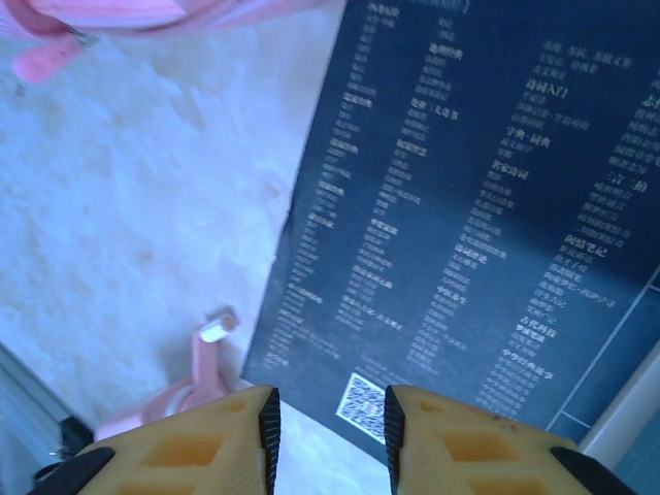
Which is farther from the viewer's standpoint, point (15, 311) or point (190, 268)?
point (15, 311)

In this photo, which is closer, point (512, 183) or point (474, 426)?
point (474, 426)

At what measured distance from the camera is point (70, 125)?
10.65 inches

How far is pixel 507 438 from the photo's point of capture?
67 millimetres

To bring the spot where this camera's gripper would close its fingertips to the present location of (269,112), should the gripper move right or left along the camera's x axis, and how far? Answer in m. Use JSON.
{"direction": "left", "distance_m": 0.027}

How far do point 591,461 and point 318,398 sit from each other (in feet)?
0.464

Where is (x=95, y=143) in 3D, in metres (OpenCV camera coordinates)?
(-0.151, -0.070, 0.259)

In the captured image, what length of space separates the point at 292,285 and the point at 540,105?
0.382ft

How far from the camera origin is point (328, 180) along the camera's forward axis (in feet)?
0.522

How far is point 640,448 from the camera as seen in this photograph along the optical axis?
123 mm

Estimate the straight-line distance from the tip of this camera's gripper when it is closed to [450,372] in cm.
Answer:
7.2

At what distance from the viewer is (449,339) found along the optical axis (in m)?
0.147

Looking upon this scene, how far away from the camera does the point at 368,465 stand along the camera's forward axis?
0.627ft

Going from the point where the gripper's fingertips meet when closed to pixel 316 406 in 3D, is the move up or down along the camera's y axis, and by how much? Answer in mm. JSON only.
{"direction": "down", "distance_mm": 38}

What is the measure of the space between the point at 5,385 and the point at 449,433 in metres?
0.551

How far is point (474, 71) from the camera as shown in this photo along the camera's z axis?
4.84 inches

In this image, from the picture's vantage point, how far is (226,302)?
0.222m

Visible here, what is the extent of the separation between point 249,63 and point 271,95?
0.019m

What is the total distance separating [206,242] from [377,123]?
0.397 ft

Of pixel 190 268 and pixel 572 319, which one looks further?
pixel 190 268

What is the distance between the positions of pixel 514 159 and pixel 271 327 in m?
0.128

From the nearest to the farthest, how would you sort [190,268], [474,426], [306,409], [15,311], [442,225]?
[474,426]
[442,225]
[306,409]
[190,268]
[15,311]

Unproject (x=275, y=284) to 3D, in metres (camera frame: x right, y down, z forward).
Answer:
(-0.025, 0.015, 0.187)

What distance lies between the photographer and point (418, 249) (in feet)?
0.478

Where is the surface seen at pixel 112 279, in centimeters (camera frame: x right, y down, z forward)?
(-15.3, 2.0, 28.3)

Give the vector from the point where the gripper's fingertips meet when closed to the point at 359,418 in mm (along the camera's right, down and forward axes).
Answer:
(12, 38, 85)

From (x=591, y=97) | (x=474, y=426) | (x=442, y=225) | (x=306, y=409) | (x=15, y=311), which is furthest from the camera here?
(x=15, y=311)
